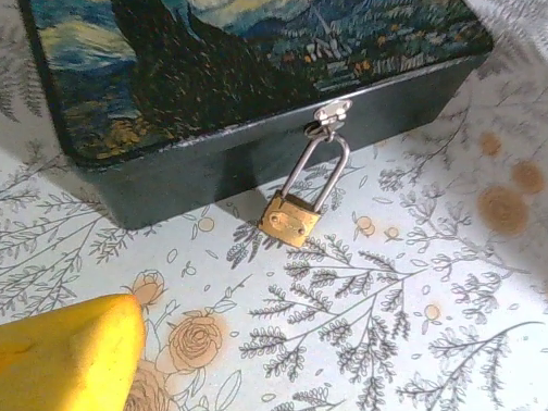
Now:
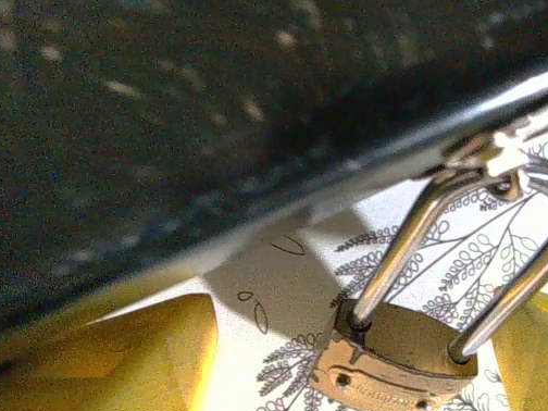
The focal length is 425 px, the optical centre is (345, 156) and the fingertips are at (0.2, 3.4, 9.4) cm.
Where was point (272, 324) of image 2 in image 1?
[240, 215]
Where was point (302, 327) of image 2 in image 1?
[252, 217]
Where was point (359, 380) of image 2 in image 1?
[280, 217]
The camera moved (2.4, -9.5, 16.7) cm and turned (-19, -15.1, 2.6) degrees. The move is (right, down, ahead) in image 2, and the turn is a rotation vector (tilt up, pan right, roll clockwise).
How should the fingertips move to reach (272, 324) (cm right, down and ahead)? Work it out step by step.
Match in image 1: (240, 215)
Lens distortion: small
Corrected for the turn = (240, 215) rotated by (19, 15.1, -2.6) degrees = (354, 74)
Parallax in y = 74 - 324 = -250 px
Pixels from centre = 74 - 156 = -82 px
Depth = (focal length × move down - pixels from centre × move ahead) / parallax = (425 × (-9.5) - (-82) × 16.7) / (-250) = (-4037.5 - (-1369.4)) / (-250) = -2668.1 / (-250) = 10.7 cm
Right of the camera = (x - centre x) × depth / focal length = (272 - 345) × 10.7 / 425 = -1.8 cm
Down from the camera = (y - centre y) × depth / focal length = (324 - 156) × 10.7 / 425 = 4.2 cm
From the fingertips = (right, down, depth) - fingertips = (-1.8, 4.2, 10.7) - (0.2, 3.4, 9.4) = (-2.0, 0.8, 1.3) cm
Would closing now pinch that exact spot? maybe
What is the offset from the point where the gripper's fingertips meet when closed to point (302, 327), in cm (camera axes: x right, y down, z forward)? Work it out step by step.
Match in image 1: (252, 217)
Lens distortion: small
Corrected for the turn = (252, 217) rotated by (19, 15.1, -2.6) degrees = (366, 76)
Parallax in y = 76 - 327 = -251 px
Pixels from centre = 76 - 156 = -80 px
Depth = (focal length × move down - pixels from centre × move ahead) / parallax = (425 × (-9.5) - (-80) × 16.7) / (-251) = (-4037.5 - (-1336)) / (-251) = -2701.5 / (-251) = 10.8 cm
Right of the camera = (x - centre x) × depth / focal length = (302 - 345) × 10.8 / 425 = -1.1 cm
Down from the camera = (y - centre y) × depth / focal length = (327 - 156) × 10.8 / 425 = 4.3 cm
From the fingertips = (right, down, depth) - fingertips = (-1.1, 4.3, 10.8) - (0.2, 3.4, 9.4) = (-1.3, 0.9, 1.4) cm
Would closing now pinch that exact spot? maybe
